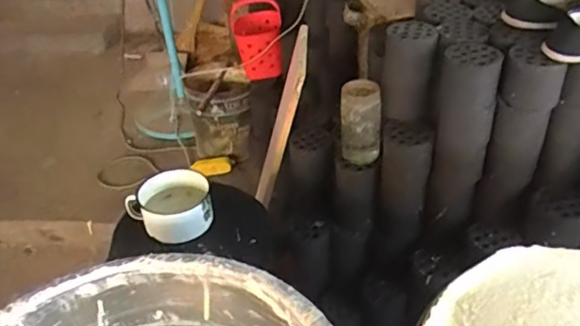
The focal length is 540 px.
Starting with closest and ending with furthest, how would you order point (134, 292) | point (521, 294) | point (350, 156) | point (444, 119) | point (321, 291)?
point (521, 294) < point (134, 292) < point (444, 119) < point (350, 156) < point (321, 291)

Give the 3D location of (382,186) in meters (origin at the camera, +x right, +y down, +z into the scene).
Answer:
(0.200, 0.051, 1.164)

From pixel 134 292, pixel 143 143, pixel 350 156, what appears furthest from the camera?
pixel 143 143

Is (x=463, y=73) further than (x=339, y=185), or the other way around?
(x=339, y=185)

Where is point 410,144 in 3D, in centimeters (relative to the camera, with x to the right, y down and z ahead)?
(24.7, -3.8, 110.1)

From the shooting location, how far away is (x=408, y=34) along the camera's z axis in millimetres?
1050

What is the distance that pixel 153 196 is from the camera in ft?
3.684

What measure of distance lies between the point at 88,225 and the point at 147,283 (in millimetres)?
1160

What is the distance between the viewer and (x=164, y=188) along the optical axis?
112.6 cm

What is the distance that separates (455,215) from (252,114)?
110.8 centimetres

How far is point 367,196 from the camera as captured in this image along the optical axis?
119.9 cm

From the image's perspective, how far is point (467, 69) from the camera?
3.151 feet

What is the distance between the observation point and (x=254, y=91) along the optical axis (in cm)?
205.0

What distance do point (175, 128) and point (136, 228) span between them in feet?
4.223

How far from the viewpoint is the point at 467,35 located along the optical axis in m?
1.046

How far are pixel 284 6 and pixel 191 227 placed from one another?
1.236 meters

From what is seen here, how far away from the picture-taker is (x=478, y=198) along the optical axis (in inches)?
43.81

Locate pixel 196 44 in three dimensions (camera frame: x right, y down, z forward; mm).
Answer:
(-496, -628, 2868)

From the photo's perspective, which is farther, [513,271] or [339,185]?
[339,185]

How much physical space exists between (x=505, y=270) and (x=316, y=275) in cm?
68.5

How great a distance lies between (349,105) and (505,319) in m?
0.585

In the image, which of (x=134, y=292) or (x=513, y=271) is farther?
(x=134, y=292)

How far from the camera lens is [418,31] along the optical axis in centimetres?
105.3
